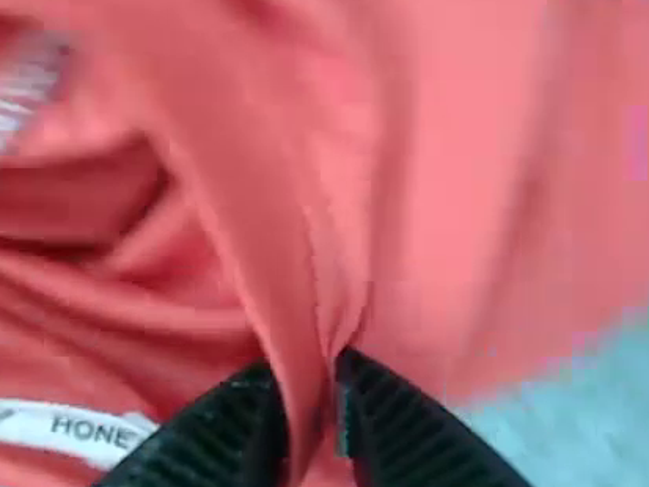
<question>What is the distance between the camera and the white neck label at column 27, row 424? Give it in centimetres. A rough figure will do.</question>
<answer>Looks like 15cm.</answer>
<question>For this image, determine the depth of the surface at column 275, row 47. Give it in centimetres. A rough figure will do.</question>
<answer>Close to 15cm.</answer>
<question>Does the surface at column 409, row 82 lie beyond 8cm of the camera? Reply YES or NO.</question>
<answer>YES</answer>
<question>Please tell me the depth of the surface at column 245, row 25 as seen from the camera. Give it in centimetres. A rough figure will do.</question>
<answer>Maybe 15cm.</answer>
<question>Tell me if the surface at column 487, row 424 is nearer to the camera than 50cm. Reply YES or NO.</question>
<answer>YES</answer>
